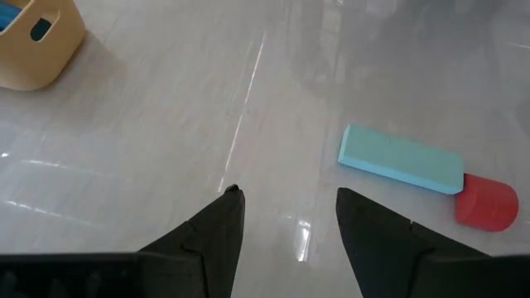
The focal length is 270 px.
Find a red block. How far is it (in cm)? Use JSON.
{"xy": [486, 203], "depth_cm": 18.5}
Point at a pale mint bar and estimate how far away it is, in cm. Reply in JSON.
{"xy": [401, 159], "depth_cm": 19.9}
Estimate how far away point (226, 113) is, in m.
0.22
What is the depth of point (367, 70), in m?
0.25
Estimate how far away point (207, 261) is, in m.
0.06
